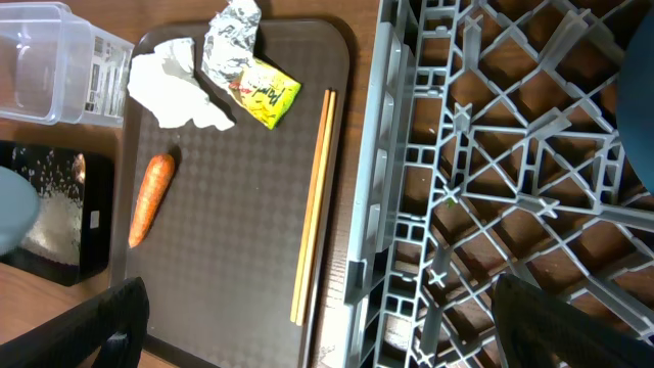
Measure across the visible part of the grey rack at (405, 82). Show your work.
Physical size ≈ 18.8 cm
Opposite edges: (357, 183), (619, 183)
Size in the image = 619 - 357 = 262 px
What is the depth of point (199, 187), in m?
0.395
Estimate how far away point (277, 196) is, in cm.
35.4
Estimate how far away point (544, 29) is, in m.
0.260
